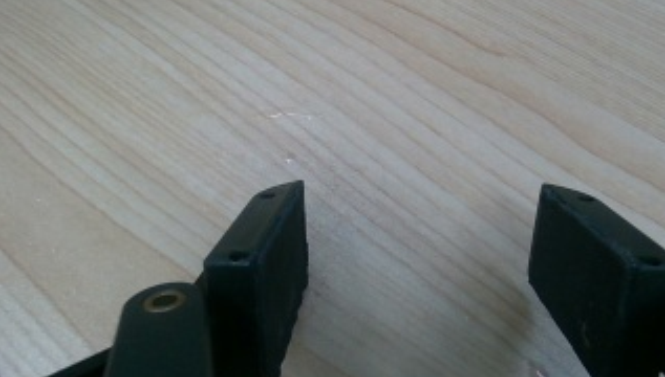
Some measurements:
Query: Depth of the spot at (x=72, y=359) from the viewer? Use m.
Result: 0.100m
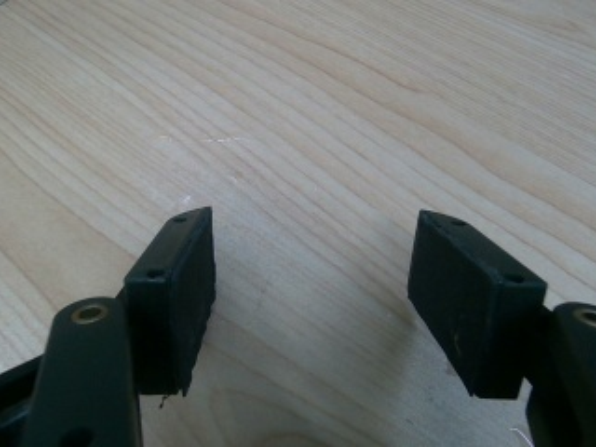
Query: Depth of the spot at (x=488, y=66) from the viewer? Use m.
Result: 0.174m
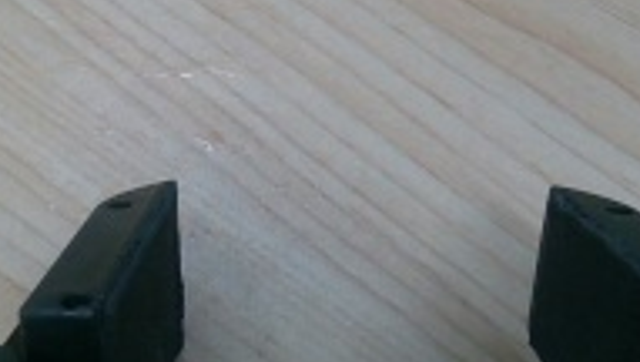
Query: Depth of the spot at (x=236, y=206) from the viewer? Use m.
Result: 0.120m
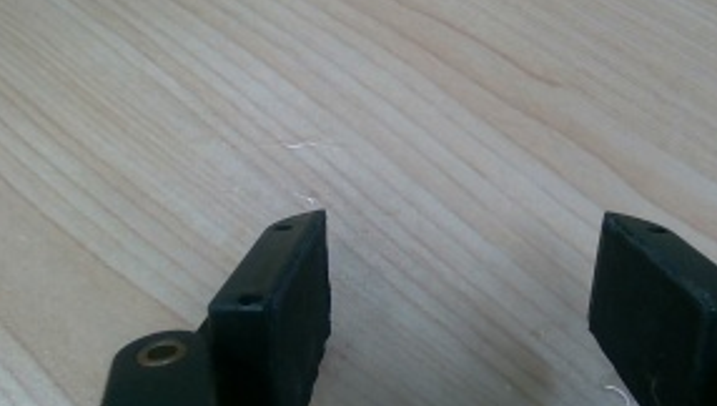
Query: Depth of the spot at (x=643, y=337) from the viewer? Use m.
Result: 0.076m
